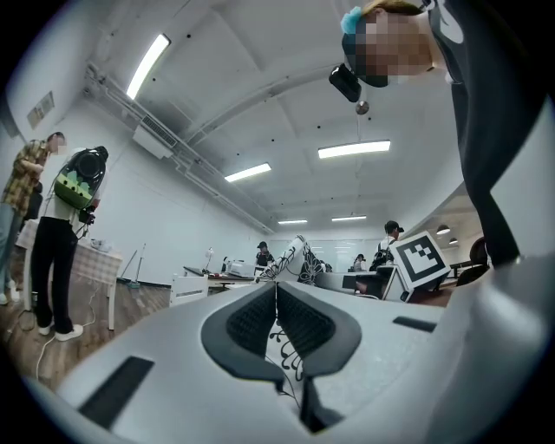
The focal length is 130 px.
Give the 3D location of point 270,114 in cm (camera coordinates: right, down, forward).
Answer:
(-9.5, -204.3, 216.1)

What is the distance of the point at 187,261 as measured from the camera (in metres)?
3.10

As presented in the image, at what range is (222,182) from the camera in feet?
13.53

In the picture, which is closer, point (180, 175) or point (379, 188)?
point (180, 175)

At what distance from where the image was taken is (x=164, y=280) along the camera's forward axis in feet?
8.07

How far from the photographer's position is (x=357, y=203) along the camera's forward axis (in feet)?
15.87

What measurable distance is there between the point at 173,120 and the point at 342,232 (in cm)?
666.9

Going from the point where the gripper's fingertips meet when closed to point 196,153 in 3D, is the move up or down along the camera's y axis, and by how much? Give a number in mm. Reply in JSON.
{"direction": "up", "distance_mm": 1434}

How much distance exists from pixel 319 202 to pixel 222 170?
3862 millimetres

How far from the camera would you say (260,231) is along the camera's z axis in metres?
6.48

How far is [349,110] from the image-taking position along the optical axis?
182.4 cm

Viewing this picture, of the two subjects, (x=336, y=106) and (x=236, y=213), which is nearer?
(x=336, y=106)

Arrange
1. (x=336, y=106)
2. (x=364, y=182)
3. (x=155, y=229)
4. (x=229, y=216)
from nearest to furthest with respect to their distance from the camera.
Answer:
1. (x=336, y=106)
2. (x=155, y=229)
3. (x=364, y=182)
4. (x=229, y=216)

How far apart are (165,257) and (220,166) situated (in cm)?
300.8

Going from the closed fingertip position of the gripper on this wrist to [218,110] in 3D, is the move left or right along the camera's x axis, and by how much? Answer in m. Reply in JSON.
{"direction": "left", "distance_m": 1.065}

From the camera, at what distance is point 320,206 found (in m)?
5.42

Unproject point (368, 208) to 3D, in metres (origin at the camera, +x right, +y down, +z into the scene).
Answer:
(4.161, -0.465, 5.111)

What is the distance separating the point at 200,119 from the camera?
78.59 inches

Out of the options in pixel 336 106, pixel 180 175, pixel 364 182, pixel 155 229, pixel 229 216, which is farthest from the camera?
pixel 229 216

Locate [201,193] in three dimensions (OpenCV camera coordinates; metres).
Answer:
(-2.247, -0.763, 3.611)

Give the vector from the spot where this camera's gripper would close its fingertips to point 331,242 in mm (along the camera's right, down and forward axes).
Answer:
(2394, 958, 5209)

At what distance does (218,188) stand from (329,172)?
11.388 ft

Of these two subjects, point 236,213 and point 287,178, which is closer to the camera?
point 287,178

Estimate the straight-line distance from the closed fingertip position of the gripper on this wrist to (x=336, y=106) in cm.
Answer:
293.1

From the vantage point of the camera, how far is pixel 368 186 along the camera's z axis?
151.01 inches

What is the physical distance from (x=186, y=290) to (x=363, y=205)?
618.5 cm

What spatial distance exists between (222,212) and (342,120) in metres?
4.30
